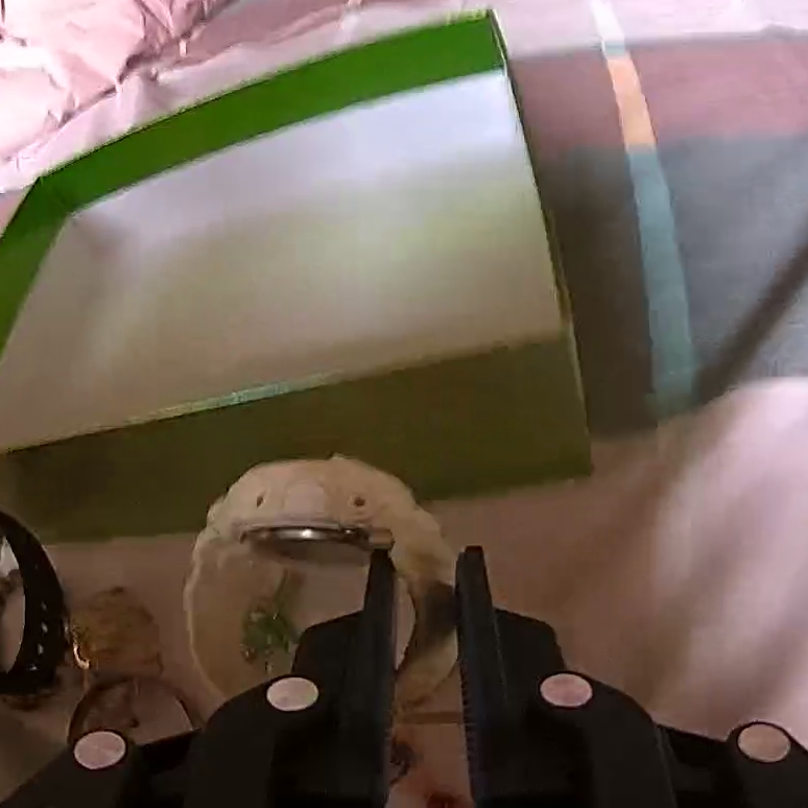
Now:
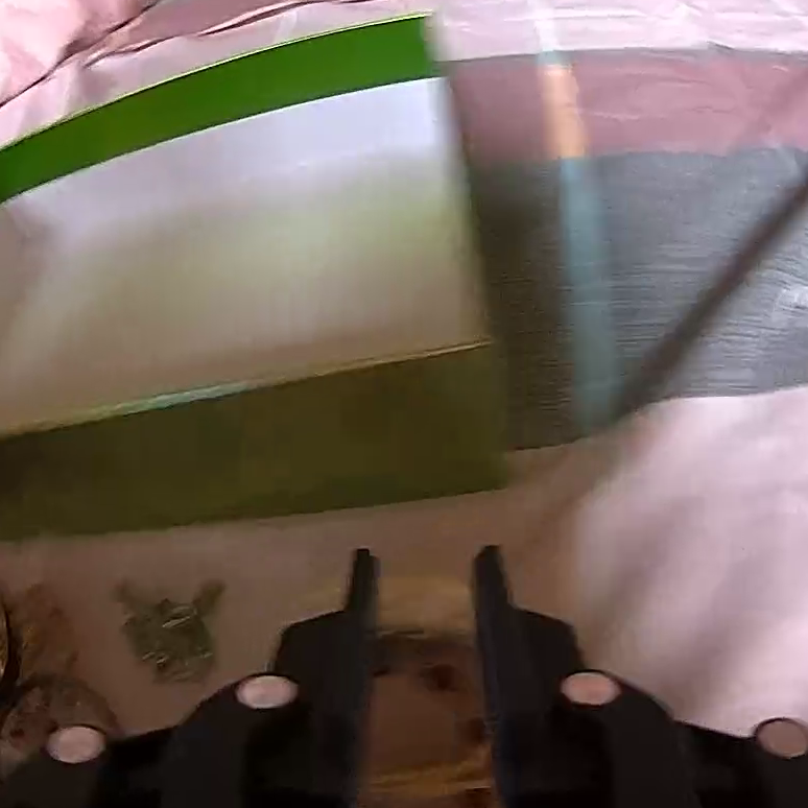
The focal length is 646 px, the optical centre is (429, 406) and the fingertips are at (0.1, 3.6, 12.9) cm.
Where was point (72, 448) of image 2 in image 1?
[150, 449]
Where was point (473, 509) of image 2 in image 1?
[557, 499]
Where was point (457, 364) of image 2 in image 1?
[537, 355]
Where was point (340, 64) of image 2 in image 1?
[405, 64]
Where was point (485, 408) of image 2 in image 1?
[566, 398]
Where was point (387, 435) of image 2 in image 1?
[472, 425]
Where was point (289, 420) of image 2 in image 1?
[374, 411]
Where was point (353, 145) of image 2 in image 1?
[422, 144]
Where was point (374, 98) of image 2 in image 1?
[440, 97]
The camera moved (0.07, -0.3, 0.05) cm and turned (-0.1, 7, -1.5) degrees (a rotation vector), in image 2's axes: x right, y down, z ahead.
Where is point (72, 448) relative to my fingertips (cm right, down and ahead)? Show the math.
In image 1: (150, 449)
Lens distortion: too large to triangulate
Estimated depth ≈ 16.9 cm
Right of the camera ≈ -10.5 cm
Down from the camera ≈ 1.2 cm
Offset = (right, down, depth) - fingertips = (-10.5, 1.2, 16.9) - (0.1, 3.6, 12.9) = (-10.6, -2.4, 4.0) cm
Between the fingers? no
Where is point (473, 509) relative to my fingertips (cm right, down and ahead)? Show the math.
In image 1: (557, 499)
Lens distortion: small
Without the rotation = (557, 499) rotated by (0.1, -7, 1.5) degrees = (474, 499)
Disparity in y = 499 - 509 = -10 px
Pixels from centre = 499 - 406 = 93 px
Depth = (focal length · move down - pixels from centre · move ahead) / disparity = (646 · (-0.3) - 93 · 0.05) / (-10) = (-193.8 - 4.65) / (-10) = -198.45 / (-10) = 19.8 cm
Right of the camera = (x - centre x) · depth / focal length = (473 - 429) · 19.8 / 646 = 1.3 cm
Down from the camera = (y - centre y) · depth / focal length = (509 - 406) · 19.8 / 646 = 3.2 cm
Offset = (right, down, depth) - fingertips = (1.3, 3.2, 19.8) - (0.1, 3.6, 12.9) = (1.2, -0.4, 6.9) cm
Between the fingers? no
